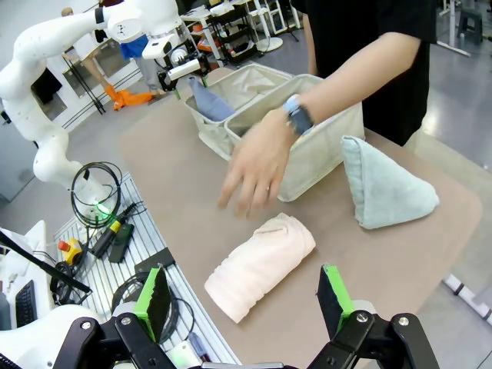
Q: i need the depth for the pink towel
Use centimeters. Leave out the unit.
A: 47
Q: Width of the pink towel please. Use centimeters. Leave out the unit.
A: 10
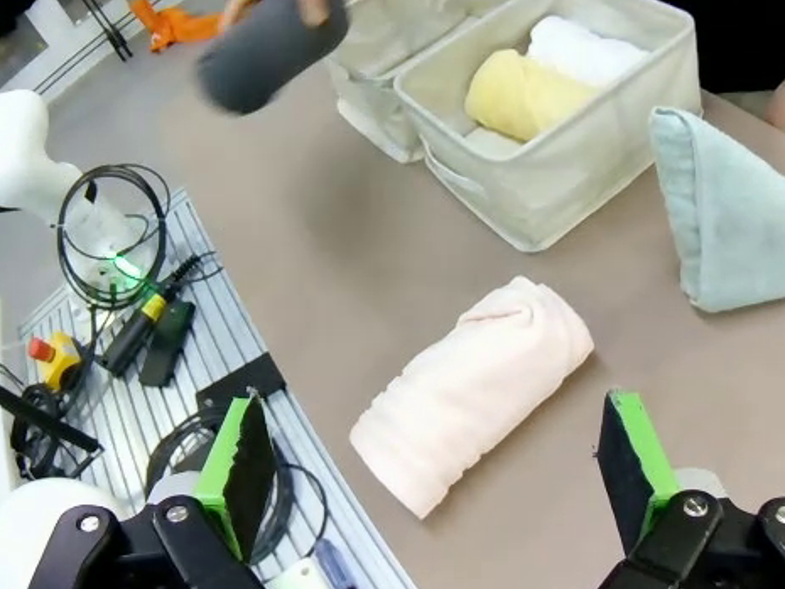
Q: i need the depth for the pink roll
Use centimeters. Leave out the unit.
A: 47
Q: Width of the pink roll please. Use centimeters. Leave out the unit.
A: 10
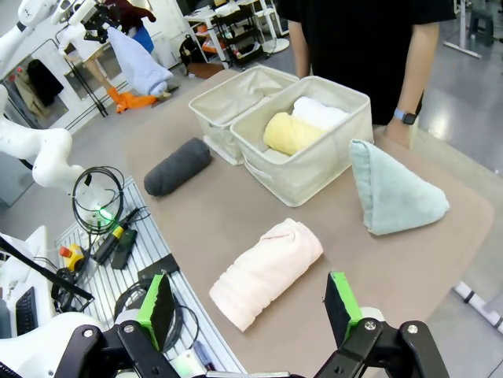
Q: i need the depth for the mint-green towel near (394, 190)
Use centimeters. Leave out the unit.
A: 45
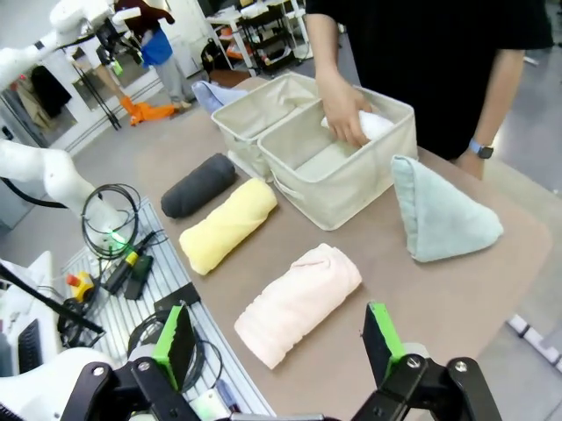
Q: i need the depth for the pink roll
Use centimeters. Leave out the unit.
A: 47
